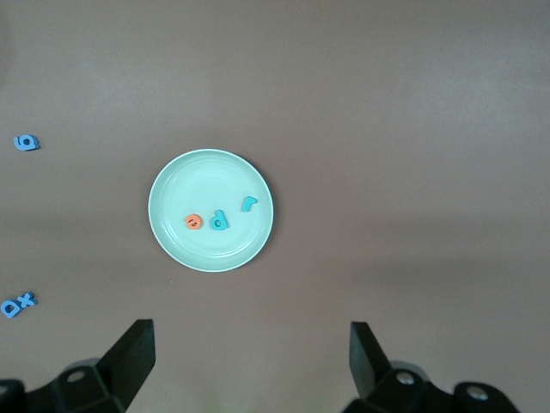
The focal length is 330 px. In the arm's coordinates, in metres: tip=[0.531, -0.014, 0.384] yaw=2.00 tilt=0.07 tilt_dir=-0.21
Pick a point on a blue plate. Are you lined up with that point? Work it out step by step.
Blue plate: pixel (204, 182)
Where the gripper would land: (277, 204)
Gap right in the image ≈ -0.116 m
Gap up in the image ≈ 0.037 m
Image right, in the arm's axes = (cos(yaw), sin(yaw)) = (cos(2.00), sin(2.00)) = (-0.416, 0.909)
Image up, in the arm's axes = (-sin(yaw), cos(yaw)) = (-0.909, -0.416)
Move = gap right × image right + gap up × image up = -0.116 × (-0.416, 0.909) + 0.037 × (-0.909, -0.416) = (0.015, -0.121) m
Target = tip + move = (0.531, -0.014) + (0.015, -0.121) = (0.546, -0.135) m
Distance to move = √(0.015² + (-0.121)²) = 0.122 m
Lined up (within 0.02 m)? 0.122 ≥ 0.02, so no
